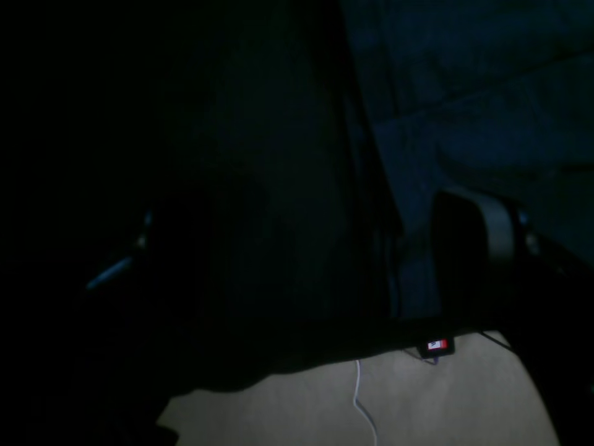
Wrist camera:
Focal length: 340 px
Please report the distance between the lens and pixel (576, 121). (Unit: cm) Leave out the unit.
15.4
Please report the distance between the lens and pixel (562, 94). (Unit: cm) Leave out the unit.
15.3
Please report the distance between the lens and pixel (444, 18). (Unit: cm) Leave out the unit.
15.1
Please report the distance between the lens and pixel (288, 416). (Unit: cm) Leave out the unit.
106.9
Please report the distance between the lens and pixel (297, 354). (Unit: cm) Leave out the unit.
18.5
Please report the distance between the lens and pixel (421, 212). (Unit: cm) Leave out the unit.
15.7
